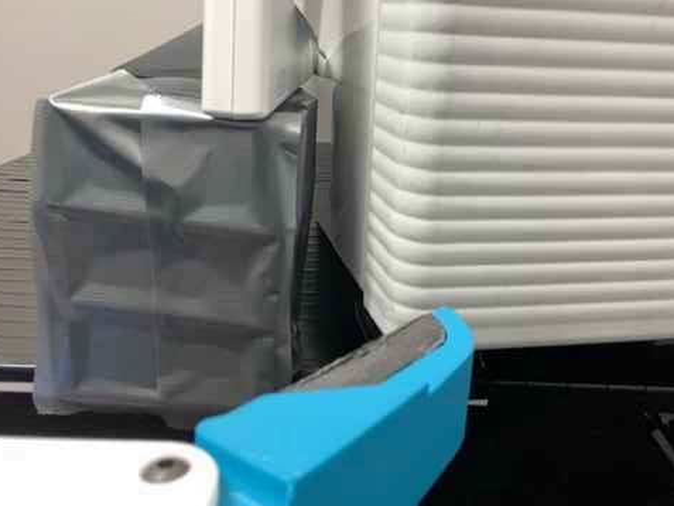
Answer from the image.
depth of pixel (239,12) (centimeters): 18.3
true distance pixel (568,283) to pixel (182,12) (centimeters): 67.1
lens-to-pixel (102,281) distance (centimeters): 22.0
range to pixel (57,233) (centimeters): 21.4
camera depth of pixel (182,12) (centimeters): 74.2
